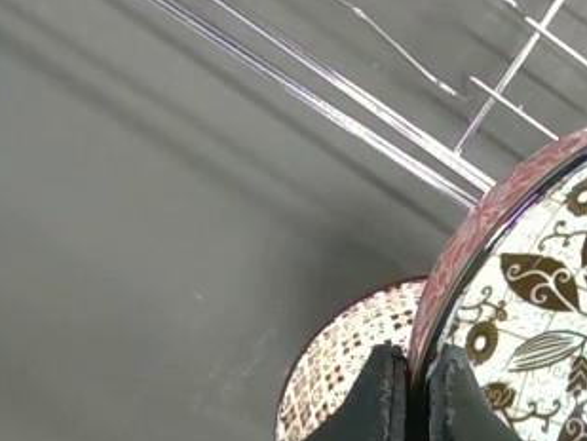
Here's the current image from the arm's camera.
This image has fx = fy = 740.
Q: Give me the range from the camera to the surface at x=504, y=341.
A: around 0.170 m
Q: What's the depth of the surface at x=168, y=436 in this frame?
A: around 0.326 m
Q: Determine the distance from the surface at x=527, y=257 to the surface at x=109, y=84.
A: around 0.197 m
Q: From the camera's point of view, is the surface at x=527, y=257 or the surface at x=282, y=69 farther away?
A: the surface at x=282, y=69
